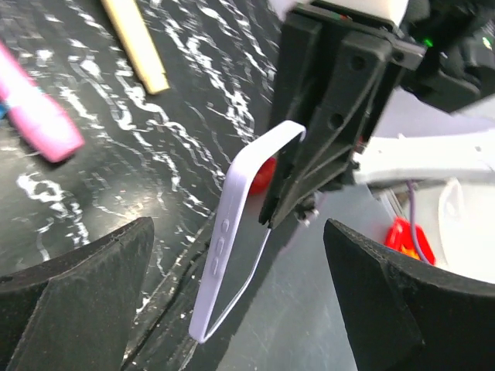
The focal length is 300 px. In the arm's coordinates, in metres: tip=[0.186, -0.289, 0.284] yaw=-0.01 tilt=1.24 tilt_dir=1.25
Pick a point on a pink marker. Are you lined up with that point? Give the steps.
Pink marker: at (42, 121)
Spot straight below the gripper: (80, 245)
Gap right in the image: about -0.061 m
Gap up in the image: about 0.112 m
Image right, in the arm's axes = (cos(yaw), sin(yaw)) = (cos(-0.01), sin(-0.01)) = (1.000, -0.010)
Image up, in the arm's axes = (-sin(yaw), cos(yaw)) = (0.010, 1.000)
Move = gap right * image right + gap up * image up = -0.061 * (1.000, -0.010) + 0.112 * (0.010, 1.000) = (-0.060, 0.113) m
New position = tip + move = (0.186, -0.289) + (-0.060, 0.113) = (0.126, -0.176) m
Length of the move = sqrt((-0.060)^2 + 0.113^2) = 0.128 m
Lined up (within 0.02 m)? 0.128 >= 0.02, so no
